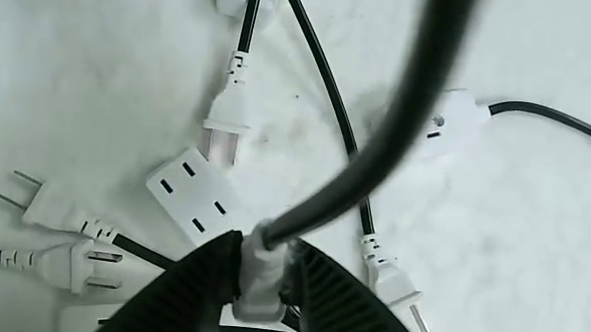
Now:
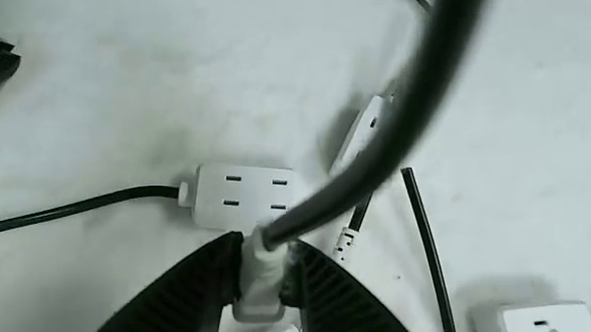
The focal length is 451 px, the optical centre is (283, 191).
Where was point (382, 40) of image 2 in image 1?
out of view
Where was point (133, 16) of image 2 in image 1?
out of view
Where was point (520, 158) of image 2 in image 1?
out of view
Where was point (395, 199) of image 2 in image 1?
[290, 24]
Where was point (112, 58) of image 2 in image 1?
out of view
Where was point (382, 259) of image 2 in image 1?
[282, 85]
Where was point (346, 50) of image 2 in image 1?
out of view
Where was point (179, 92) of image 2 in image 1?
out of view
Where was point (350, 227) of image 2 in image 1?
[240, 52]
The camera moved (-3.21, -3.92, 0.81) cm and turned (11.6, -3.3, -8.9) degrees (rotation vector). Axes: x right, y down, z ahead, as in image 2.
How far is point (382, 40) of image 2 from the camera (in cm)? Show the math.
Same point in image 1: out of view, so can't triangulate
Estimated depth: about 27.3 cm
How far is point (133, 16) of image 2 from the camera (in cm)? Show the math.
Same point in image 1: out of view, so can't triangulate
Estimated depth: about 26.1 cm
